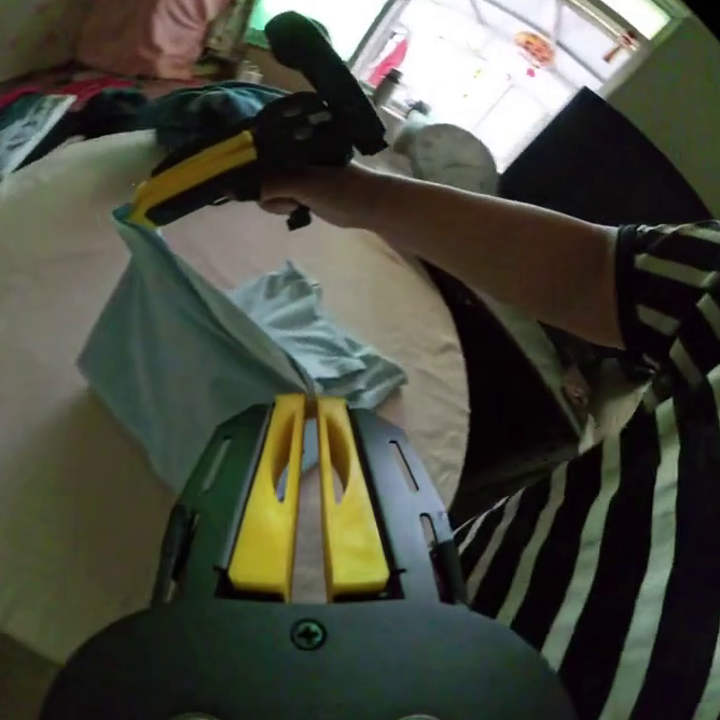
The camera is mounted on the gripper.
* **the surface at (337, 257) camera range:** 0.64m
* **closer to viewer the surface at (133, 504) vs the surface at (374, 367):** The surface at (133, 504)
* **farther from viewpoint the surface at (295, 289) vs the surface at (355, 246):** The surface at (355, 246)
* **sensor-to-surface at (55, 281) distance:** 0.29m
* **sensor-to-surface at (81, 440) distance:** 0.23m
